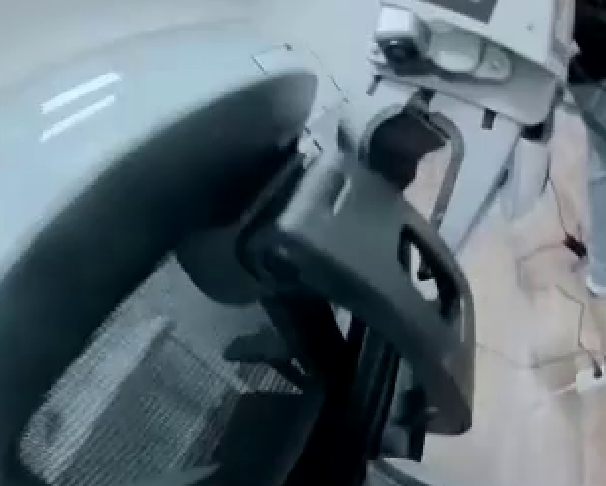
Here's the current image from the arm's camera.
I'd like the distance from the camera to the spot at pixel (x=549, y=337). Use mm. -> 875 mm
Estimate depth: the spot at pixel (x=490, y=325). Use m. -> 1.070 m
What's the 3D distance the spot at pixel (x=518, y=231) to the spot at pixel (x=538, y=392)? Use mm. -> 946 mm
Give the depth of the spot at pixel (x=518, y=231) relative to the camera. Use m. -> 1.417 m
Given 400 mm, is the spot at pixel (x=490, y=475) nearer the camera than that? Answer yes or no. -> no
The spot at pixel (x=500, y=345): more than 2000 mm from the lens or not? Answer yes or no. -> no
